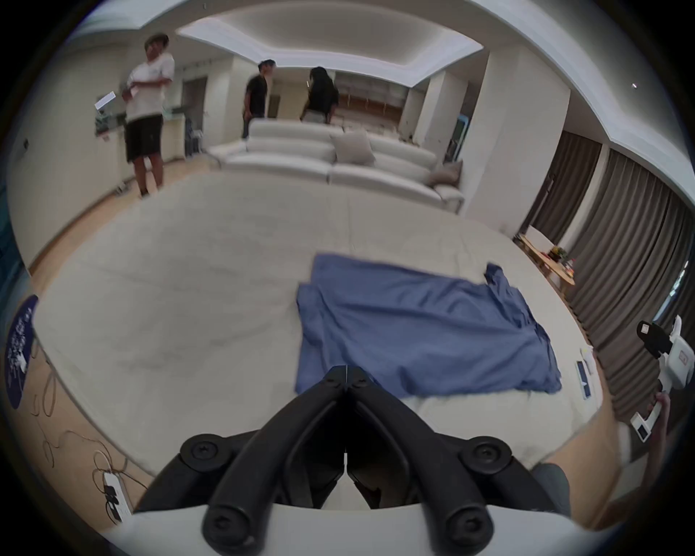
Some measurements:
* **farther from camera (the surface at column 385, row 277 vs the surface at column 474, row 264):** The surface at column 474, row 264
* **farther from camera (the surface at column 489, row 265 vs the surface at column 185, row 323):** The surface at column 489, row 265
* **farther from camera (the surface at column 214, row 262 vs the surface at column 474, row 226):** The surface at column 474, row 226
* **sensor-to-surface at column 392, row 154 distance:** 208 centimeters
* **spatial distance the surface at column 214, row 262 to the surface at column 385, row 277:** 38 centimeters
